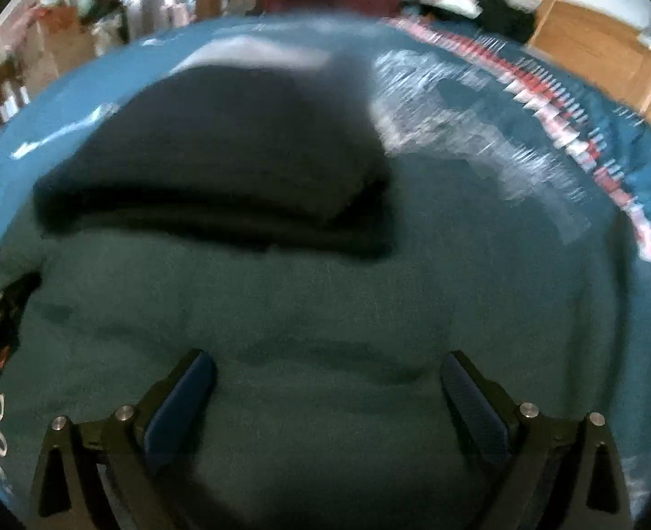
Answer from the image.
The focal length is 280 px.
Where along the depth axis is pixel (279, 124), counting from the camera?
=> 15.6 centimeters
Where along the depth axis is pixel (154, 331), counting from the camera?
=> 10.3 centimeters
Where along the depth axis is pixel (493, 396), counting from the camera?
=> 7.0 centimeters
